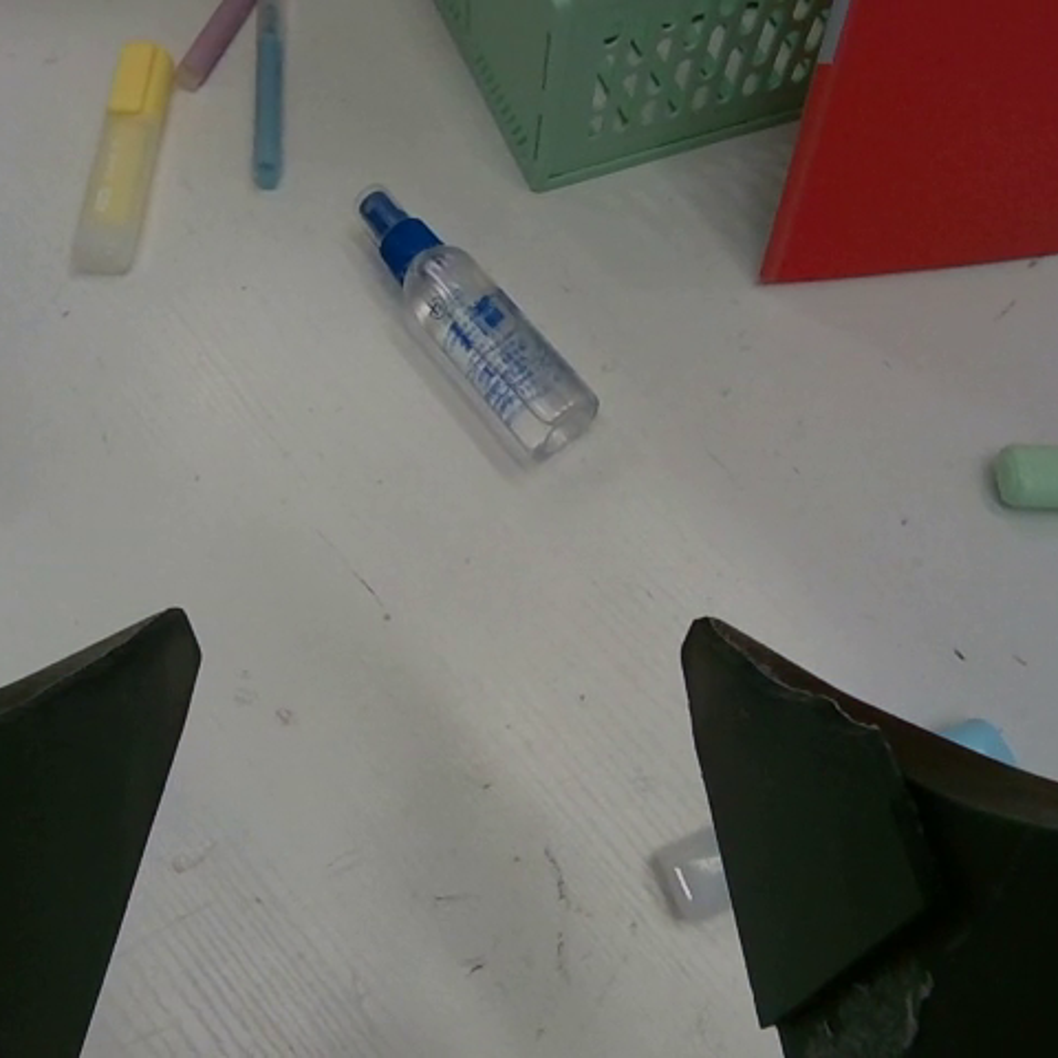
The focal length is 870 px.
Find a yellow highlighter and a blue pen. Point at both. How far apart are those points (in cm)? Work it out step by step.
Yellow highlighter: pixel (122, 155), depth ≈ 36.1 cm
Blue pen: pixel (270, 111), depth ≈ 37.9 cm
Difference across the image ≈ 6.4 cm
Depth difference = 37.9 − 36.1 = 1.8 cm
Total distance = √(difference across the image² + depth difference²) = √(6.4² + 1.8²) = 6.6 cm
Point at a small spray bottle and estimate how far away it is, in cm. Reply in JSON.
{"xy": [486, 331], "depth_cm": 31.8}
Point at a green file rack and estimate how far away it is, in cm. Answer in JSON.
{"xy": [651, 78], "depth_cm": 33.8}
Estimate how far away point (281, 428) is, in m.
0.329
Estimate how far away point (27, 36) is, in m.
0.403
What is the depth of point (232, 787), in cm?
28.1
